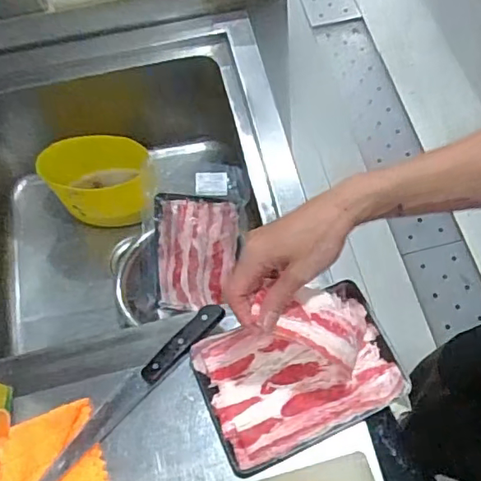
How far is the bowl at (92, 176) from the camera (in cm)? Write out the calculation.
Edge pixels: (36, 171), (150, 171)
True size ≈ 22.4 cm
Size in pixels = 150 - 36 = 114 px
Focal length ≈ 540 px
Depth = focal length · true size / size in pixels = 540 · 22.4 / 114 = 106.1 cm
